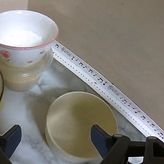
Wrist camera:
Of the white flowered bowl at x=21, y=42 and the beige wall at x=131, y=23, the one farther from the camera is the white flowered bowl.
Relative to the camera, the white music-note strip at x=100, y=78 sits at a depth of 28 centimetres.
Along the camera's viewing axis, the cream bowl at x=80, y=124 is 28 centimetres out.
The range from the camera to the surface at x=30, y=57 is 21 centimetres.
